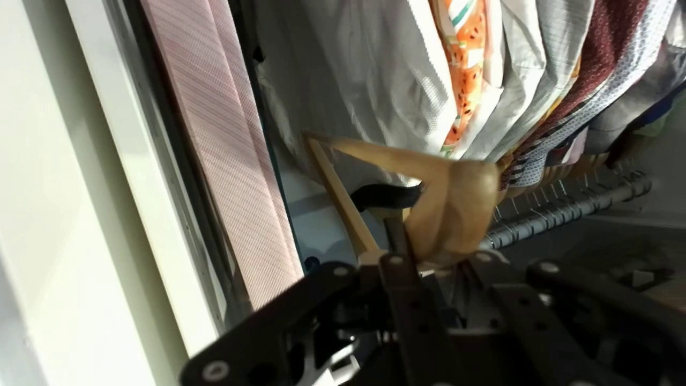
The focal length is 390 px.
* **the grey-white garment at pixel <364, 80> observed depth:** 472 mm
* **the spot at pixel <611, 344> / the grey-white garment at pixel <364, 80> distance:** 411 mm
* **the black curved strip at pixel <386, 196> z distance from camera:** 533 mm
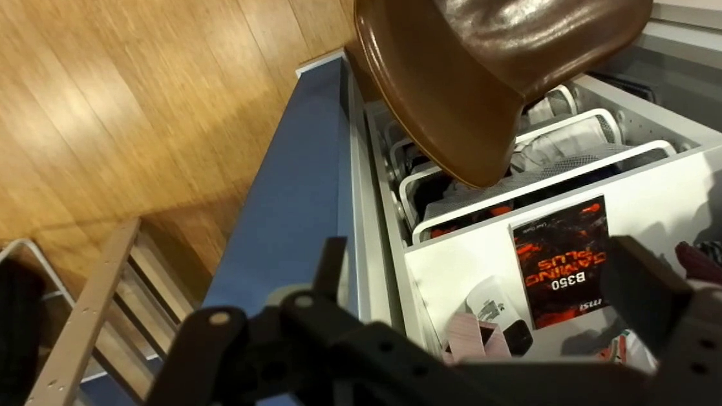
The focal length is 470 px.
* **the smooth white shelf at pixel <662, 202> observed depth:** 673 mm
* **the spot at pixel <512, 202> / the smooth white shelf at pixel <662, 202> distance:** 212 mm
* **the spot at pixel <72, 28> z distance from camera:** 1307 mm
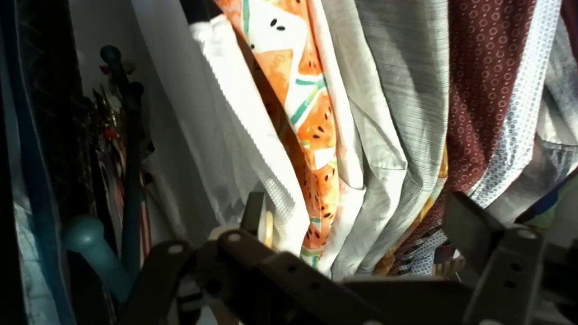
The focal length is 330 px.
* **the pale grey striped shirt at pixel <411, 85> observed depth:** 266 mm
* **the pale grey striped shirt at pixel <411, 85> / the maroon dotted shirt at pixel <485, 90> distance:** 62 mm
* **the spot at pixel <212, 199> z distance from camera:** 395 mm
